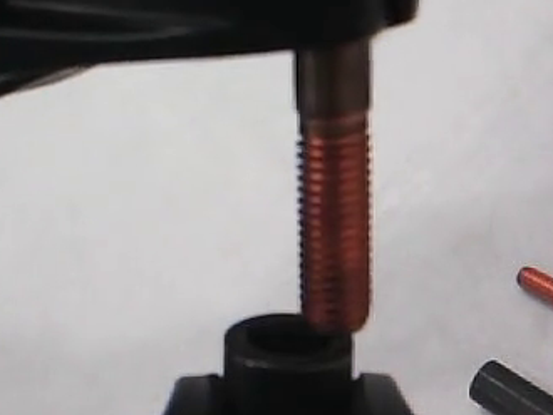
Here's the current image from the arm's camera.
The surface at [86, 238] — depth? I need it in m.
The estimated depth of the surface at [86, 238] from the camera is 0.469 m.
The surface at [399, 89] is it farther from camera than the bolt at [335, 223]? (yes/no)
yes
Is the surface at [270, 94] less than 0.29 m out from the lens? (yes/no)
no
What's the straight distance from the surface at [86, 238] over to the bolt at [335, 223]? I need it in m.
Straight-line distance, the surface at [86, 238] to the bolt at [335, 223]: 0.395 m.
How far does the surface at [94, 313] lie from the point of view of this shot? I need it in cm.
From the lens, the surface at [94, 313] is about 43.5 cm away.
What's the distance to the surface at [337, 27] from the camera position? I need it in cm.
The z-distance from the camera to the surface at [337, 27] is 7.8 cm.
